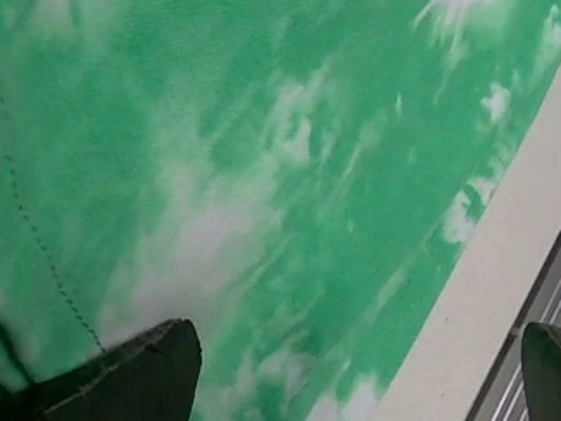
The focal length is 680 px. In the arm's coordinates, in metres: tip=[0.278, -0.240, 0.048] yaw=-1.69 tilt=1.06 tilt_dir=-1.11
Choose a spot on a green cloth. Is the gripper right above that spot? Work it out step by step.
Green cloth: pixel (214, 83)
Spot straight below the gripper: (265, 308)
Gap right in the image: about -0.015 m
Gap up in the image: about 0.055 m
Image right, in the arm's axes = (cos(yaw), sin(yaw)) = (cos(-1.69), sin(-1.69)) = (-0.119, -0.993)
Image up, in the arm's axes = (-sin(yaw), cos(yaw)) = (0.993, -0.119)
Move = gap right * image right + gap up * image up = -0.015 * (-0.119, -0.993) + 0.055 * (0.993, -0.119) = (0.056, 0.008) m
Target = tip + move = (0.278, -0.240) + (0.056, 0.008) = (0.334, -0.232) m
Length of the move = sqrt(0.056^2 + 0.008^2) = 0.057 m
Lined up (within 0.02 m)? 0.057 >= 0.02, so no
